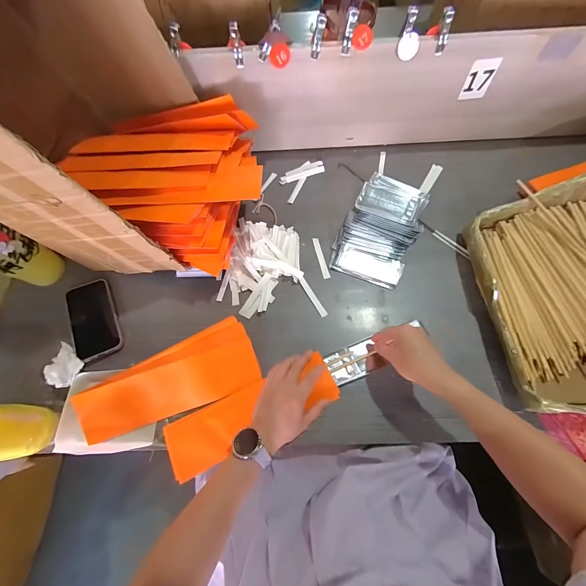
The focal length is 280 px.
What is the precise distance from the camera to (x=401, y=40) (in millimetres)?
465

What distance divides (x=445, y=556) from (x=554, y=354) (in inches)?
12.80

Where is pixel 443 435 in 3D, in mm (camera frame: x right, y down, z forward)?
(234, 222, 434)

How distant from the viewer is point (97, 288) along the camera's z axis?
23.95 inches

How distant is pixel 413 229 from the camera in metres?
0.541

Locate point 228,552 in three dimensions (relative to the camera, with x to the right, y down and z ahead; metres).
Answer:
(-0.089, 0.360, 0.386)

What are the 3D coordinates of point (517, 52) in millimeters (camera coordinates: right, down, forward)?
(385, -413, 481)

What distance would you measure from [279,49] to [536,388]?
0.676 m

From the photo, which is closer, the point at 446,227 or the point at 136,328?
the point at 136,328

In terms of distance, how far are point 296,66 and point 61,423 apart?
0.694 meters

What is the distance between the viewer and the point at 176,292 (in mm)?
536

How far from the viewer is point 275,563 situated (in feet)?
1.190

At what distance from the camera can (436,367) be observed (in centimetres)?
36.1

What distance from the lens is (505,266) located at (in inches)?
19.38

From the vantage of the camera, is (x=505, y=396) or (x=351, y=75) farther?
(x=351, y=75)

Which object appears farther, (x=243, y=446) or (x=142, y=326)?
(x=142, y=326)

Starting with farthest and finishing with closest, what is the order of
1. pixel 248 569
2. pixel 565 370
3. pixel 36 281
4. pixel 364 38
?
pixel 36 281
pixel 364 38
pixel 565 370
pixel 248 569

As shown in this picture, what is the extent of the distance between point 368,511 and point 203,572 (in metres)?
0.209

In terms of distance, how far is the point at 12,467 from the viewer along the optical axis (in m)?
0.534

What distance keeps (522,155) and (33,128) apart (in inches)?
36.94

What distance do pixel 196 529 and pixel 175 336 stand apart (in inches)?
11.31

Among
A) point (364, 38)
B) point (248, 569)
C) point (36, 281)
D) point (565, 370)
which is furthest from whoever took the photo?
point (36, 281)

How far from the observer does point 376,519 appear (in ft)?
1.167
